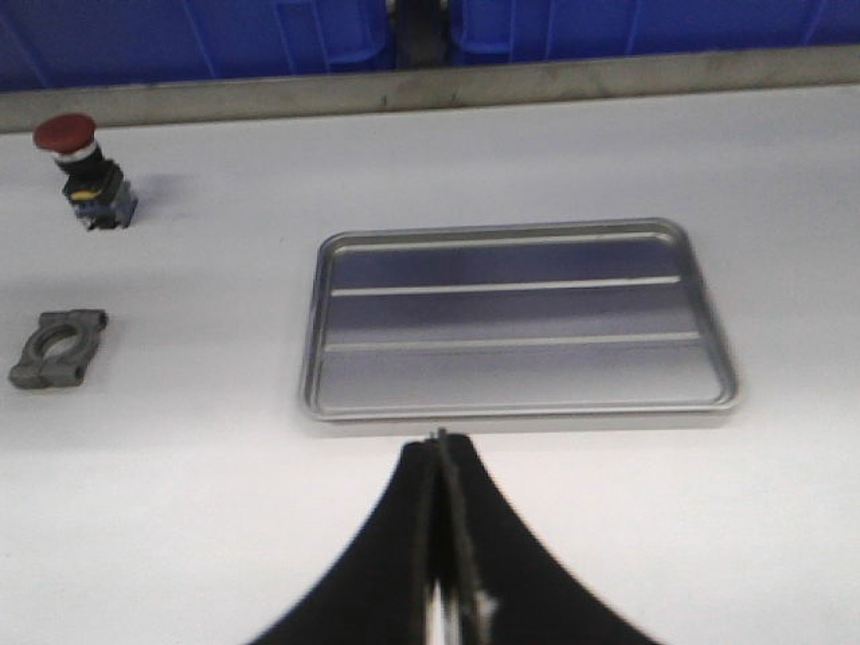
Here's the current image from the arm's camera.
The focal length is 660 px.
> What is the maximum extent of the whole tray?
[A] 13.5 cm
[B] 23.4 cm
B
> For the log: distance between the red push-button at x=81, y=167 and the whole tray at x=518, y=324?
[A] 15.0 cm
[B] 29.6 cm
B
